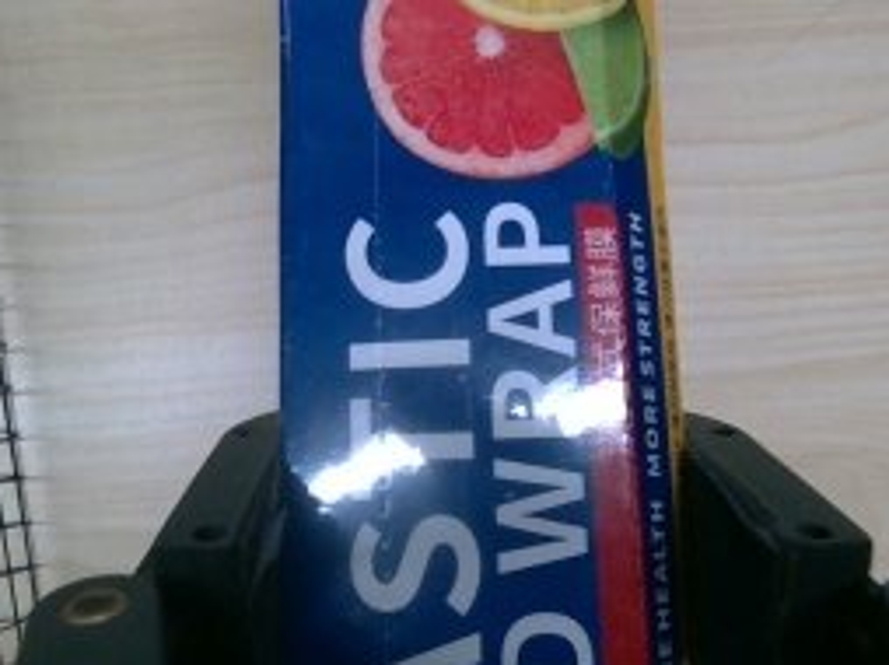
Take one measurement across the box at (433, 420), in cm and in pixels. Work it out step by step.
Actual size ≈ 3.9 cm
Endpoints: (285, 420), (673, 420)
Size in the image = 673 - 285 = 388 px
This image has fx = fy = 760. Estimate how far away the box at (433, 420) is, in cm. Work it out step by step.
Distance from the camera = focal length · actual size / size in the image = 760 · 3.9 / 388 = 7.6 cm
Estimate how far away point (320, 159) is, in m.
0.078
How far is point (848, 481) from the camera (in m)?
0.248
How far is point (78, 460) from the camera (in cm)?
22.5
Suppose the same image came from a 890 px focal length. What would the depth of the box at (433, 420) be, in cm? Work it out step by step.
Distance from the camera = focal length · actual size / size in the image = 890 · 3.9 / 388 = 8.9 cm
